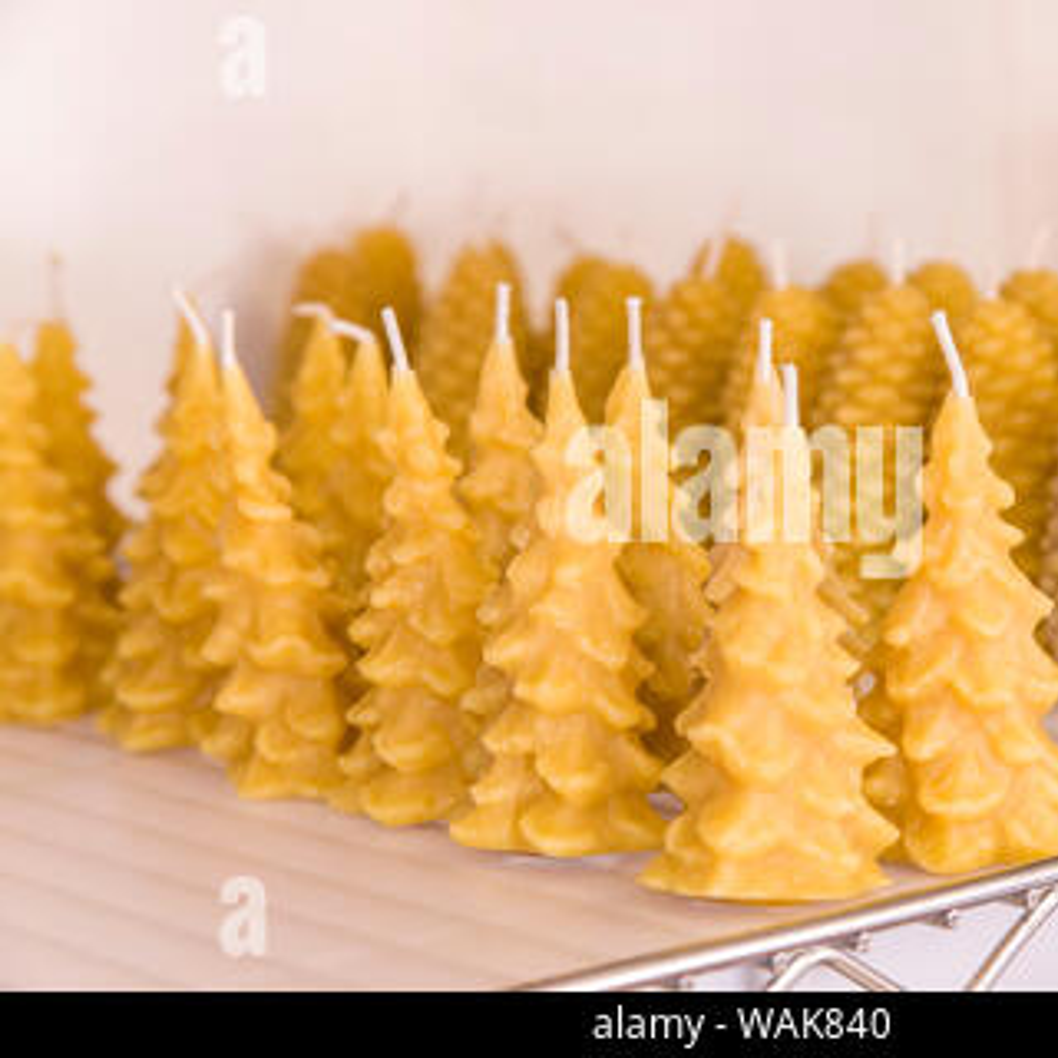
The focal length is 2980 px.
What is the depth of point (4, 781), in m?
0.752
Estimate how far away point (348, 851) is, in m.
0.692
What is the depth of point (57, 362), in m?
0.848
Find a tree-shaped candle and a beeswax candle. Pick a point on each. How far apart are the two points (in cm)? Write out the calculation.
Tree-shaped candle: pixel (563, 672), depth ≈ 67.3 cm
Beeswax candle: pixel (976, 672), depth ≈ 66.4 cm
Offset across the image ≈ 9.3 cm
Depth offset = 67.3 − 66.4 = 0.9 cm
Straight-line distance = √(offset across the image² + depth offset²) = √(9.3² + 0.9²) = 9.3 cm
